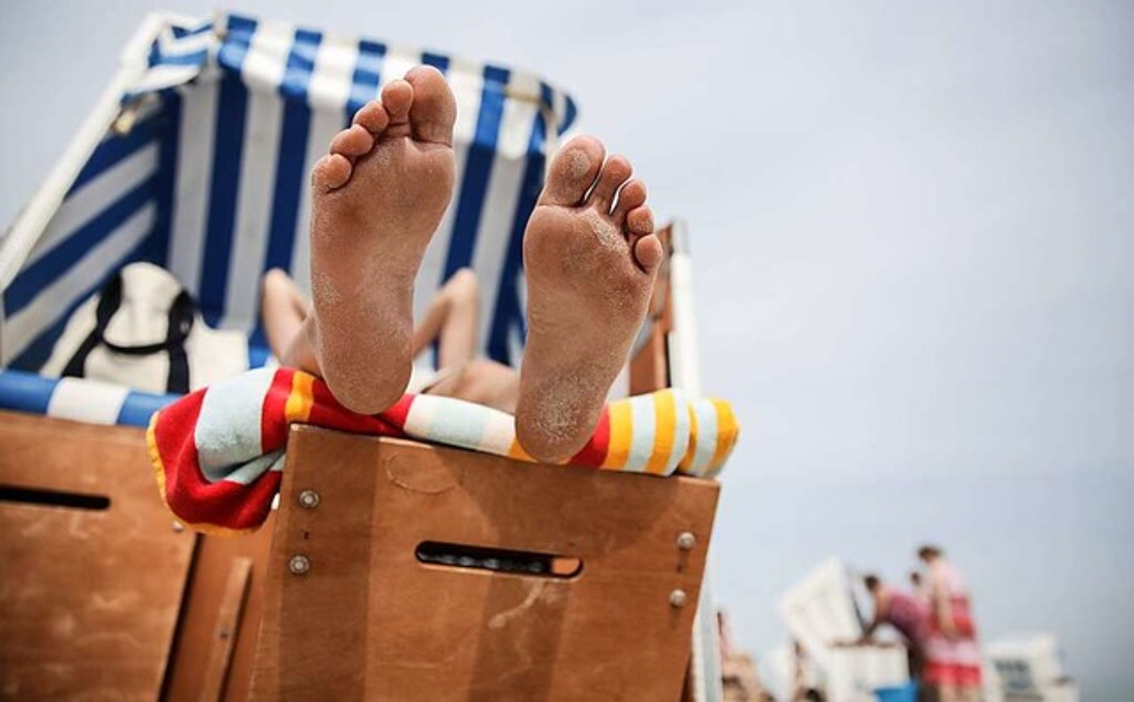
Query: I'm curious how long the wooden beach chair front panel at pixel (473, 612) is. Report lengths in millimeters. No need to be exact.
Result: Physically, the wooden beach chair front panel at pixel (473, 612) is about 398 mm in length.
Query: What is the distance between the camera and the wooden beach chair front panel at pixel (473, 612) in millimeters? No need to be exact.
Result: The wooden beach chair front panel at pixel (473, 612) is at a depth of 774 mm.
